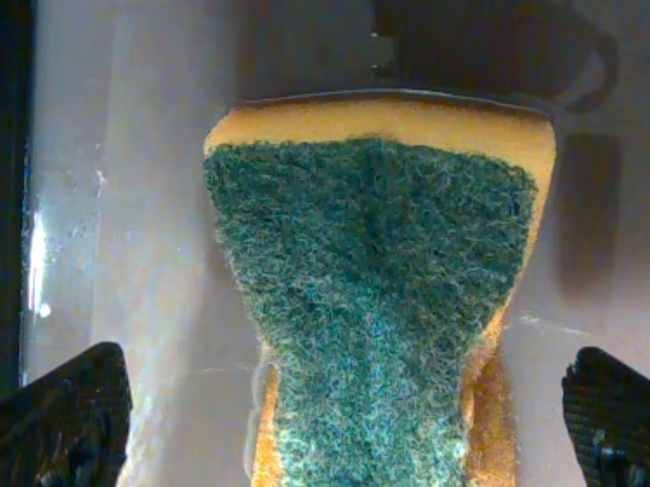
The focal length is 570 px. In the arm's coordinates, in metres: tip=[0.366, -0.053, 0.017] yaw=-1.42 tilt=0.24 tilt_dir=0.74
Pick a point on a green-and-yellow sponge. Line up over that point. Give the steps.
Green-and-yellow sponge: at (370, 297)
Where the gripper would land: (342, 374)
Error right in the image ≈ 0.005 m
Error up in the image ≈ 0.017 m
Image right, in the arm's axes = (cos(yaw), sin(yaw)) = (cos(-1.42), sin(-1.42)) = (0.150, -0.989)
Image up, in the arm's axes = (-sin(yaw), cos(yaw)) = (0.989, 0.150)
Move = error right × image right + error up × image up = 0.005 × (0.150, -0.989) + 0.017 × (0.989, 0.150) = (0.018, -0.002) m
New position = tip + move = (0.366, -0.053) + (0.018, -0.002) = (0.384, -0.055) m
Distance to move = √(0.018² + (-0.002)²) = 0.018 m
Lined up before the move (within 0.02 m)? 0.018 < 0.02, so yes
